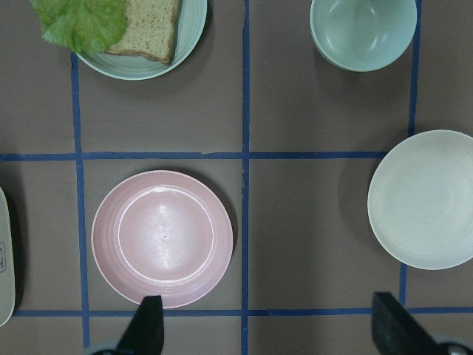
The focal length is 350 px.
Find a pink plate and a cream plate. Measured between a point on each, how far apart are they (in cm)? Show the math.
Pink plate: at (162, 237), depth ~ 52.1 cm
Cream plate: at (425, 200), depth ~ 50.7 cm
Gap in the image plane ~ 39.4 cm
Depth gap = 52.1 - 50.7 = 1.4 cm
Distance = sqrt(gap in the image plane**2 + depth gap**2) = sqrt(39.4**2 + 1.4**2) = 39.4 cm
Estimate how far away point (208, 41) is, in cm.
48.3
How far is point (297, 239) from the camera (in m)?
0.53
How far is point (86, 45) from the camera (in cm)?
46.1
